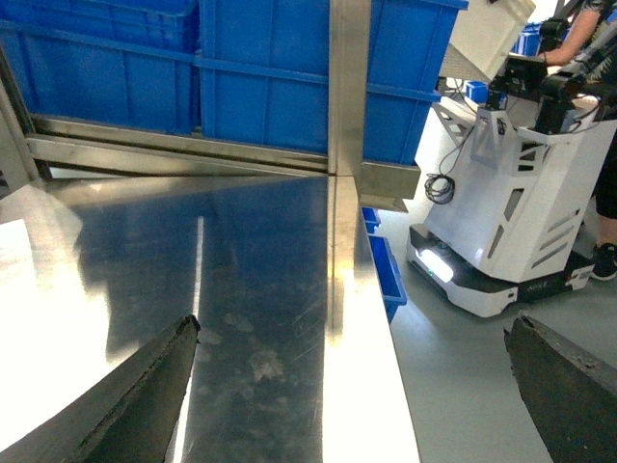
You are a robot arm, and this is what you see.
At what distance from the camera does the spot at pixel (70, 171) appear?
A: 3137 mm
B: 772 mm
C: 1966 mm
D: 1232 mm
B
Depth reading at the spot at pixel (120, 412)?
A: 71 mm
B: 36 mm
A
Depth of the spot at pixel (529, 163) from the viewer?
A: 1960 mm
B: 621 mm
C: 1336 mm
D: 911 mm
C
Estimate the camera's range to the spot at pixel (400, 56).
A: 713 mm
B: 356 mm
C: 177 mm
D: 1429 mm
A
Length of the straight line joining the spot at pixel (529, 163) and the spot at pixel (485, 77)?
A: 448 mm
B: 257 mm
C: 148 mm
A
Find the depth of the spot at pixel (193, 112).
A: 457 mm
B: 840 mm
B
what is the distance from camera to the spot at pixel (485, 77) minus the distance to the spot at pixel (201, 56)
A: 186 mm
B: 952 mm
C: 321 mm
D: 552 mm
C
